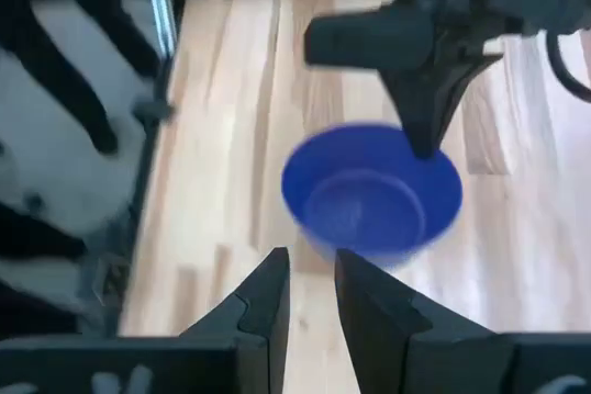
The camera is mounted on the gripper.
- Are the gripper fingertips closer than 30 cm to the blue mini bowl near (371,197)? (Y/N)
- Y
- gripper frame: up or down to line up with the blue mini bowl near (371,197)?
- down
